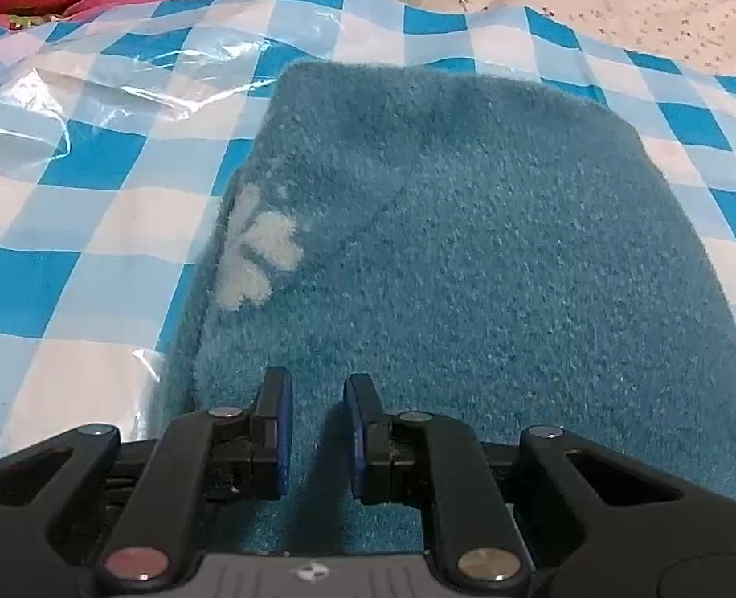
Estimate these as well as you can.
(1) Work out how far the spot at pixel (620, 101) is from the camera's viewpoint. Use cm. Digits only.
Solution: 43.8
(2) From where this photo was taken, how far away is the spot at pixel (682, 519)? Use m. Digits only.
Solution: 0.067
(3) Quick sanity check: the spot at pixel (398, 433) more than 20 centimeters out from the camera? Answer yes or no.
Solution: no
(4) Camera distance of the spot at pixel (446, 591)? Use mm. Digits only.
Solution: 60
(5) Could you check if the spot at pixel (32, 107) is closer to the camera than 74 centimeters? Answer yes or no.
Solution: yes
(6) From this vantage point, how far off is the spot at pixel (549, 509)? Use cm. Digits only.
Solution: 8.5
